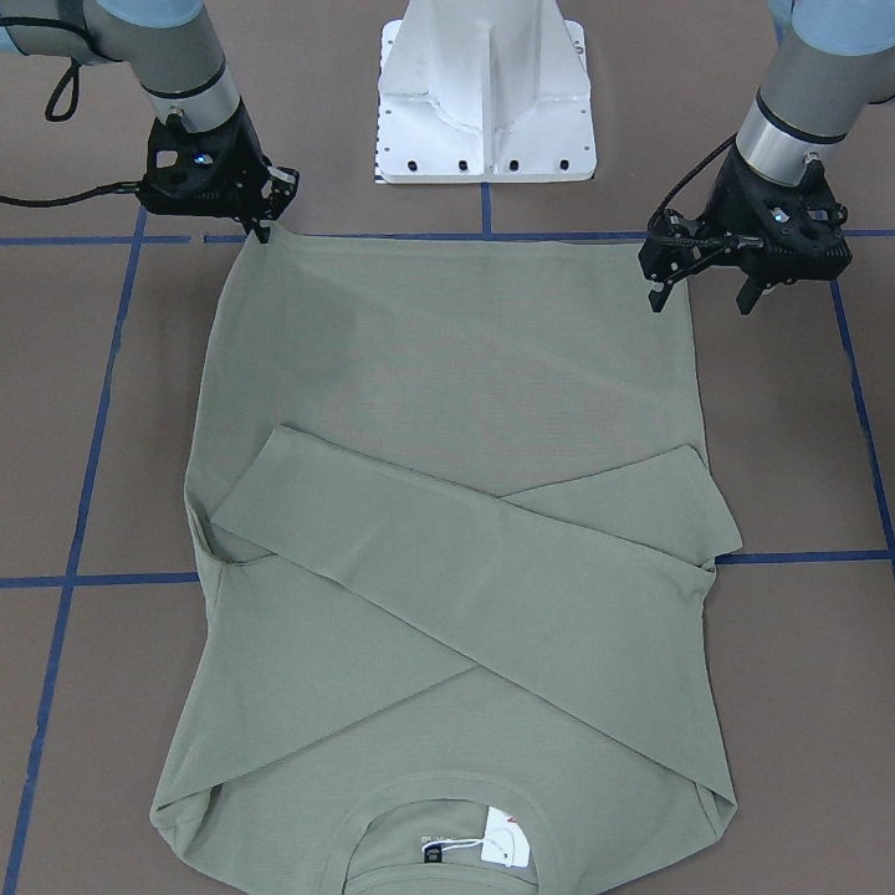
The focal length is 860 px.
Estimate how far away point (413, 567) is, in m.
0.82
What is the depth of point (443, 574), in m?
0.82
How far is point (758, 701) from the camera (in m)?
0.79
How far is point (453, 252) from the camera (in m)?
0.98
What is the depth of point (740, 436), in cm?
91.0
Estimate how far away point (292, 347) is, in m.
0.93
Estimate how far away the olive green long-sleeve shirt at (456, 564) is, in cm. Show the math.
True size ≈ 51.0 cm
Opposite edges: (189, 564), (724, 564)
Apparent size = 724 − 189 = 535 px
Depth = focal length × true size / apparent size = 860 × 51.0 / 535 = 82.0 cm
